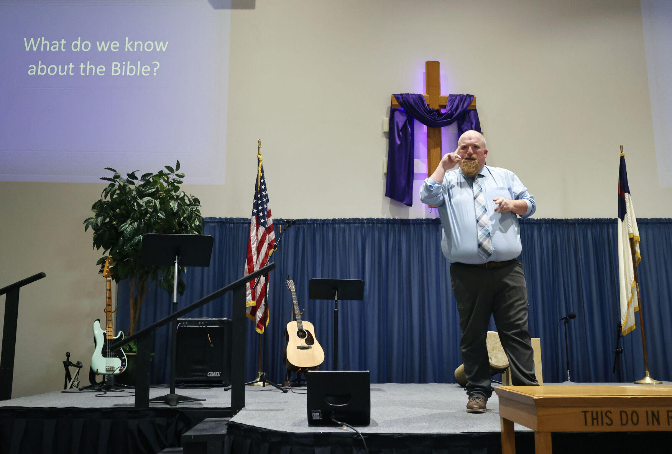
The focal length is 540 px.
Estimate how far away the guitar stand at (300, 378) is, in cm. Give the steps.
Edges: (281, 385), (318, 366)
Real size: about 40.4 cm
Size in pixels = sqrt((318 - 281)^2 + (385 - 366)^2) = 42 px
Distance = focal length * real size / size in pixels = 540 * 40.4 / 42 = 519.4 cm
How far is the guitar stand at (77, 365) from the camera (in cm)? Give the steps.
Edges: (69, 351), (70, 388)
Real size: about 37.1 cm
Size in pixels = sqrt((70 - 69)^2 + (388 - 351)^2) = 37 px
Distance = focal length * real size / size in pixels = 540 * 37.1 / 37 = 541.5 cm
